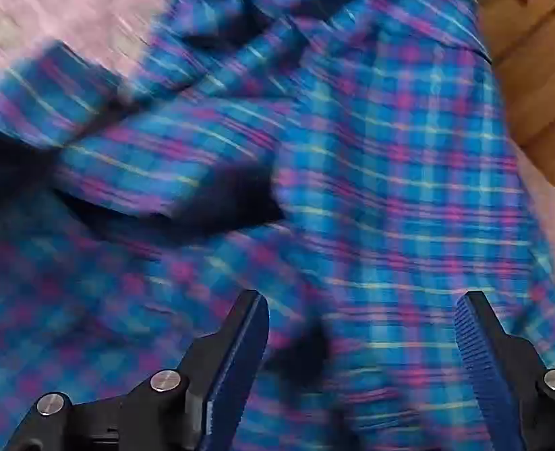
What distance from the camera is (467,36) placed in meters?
0.178

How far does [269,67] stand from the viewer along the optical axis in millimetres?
210

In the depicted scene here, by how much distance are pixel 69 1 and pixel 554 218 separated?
47.1 cm

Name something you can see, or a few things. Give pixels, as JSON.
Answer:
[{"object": "shirt", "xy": [366, 139]}]

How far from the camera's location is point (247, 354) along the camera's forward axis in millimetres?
93

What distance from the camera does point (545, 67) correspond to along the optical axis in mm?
311

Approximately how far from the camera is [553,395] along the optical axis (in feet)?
0.193

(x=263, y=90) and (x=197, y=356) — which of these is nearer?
(x=197, y=356)

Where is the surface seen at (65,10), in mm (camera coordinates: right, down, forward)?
(-156, -140, 232)

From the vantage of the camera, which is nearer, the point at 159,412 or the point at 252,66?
the point at 159,412

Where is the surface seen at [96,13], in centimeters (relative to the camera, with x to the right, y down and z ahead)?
(-13.3, -14.0, 24.1)

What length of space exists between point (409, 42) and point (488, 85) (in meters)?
0.047

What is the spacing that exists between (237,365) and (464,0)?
0.207 meters

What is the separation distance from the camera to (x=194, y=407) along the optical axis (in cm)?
7.1

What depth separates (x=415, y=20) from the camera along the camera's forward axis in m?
0.190

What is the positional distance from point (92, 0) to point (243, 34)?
0.391 ft

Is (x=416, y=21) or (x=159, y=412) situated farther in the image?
(x=416, y=21)

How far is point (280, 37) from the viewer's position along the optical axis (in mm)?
213
